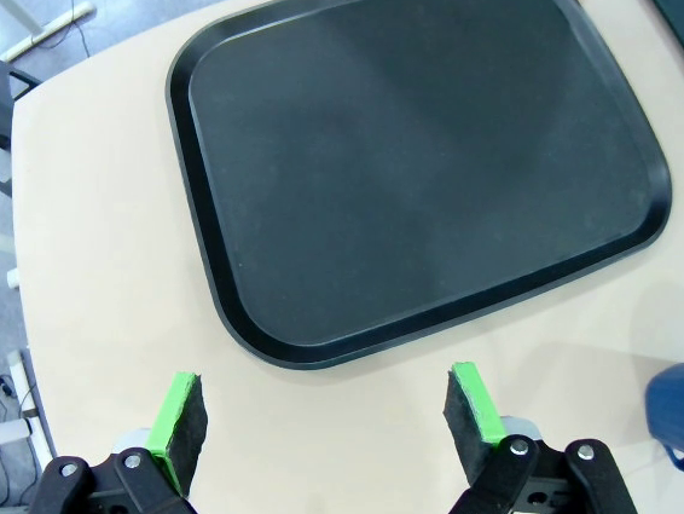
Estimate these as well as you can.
the point at (432, 236) z-depth	27.2cm
the point at (418, 278) camera distance	26.9cm
more remote of the point at (490, 467) and the point at (212, 183)	The point at (212, 183)
depth of the point at (566, 144)	28.0cm
the point at (11, 255) z-depth	118.8cm
the point at (179, 33) depth value	30.8cm
point-to-point distance the point at (179, 33)–the point at (212, 183)	14.3cm
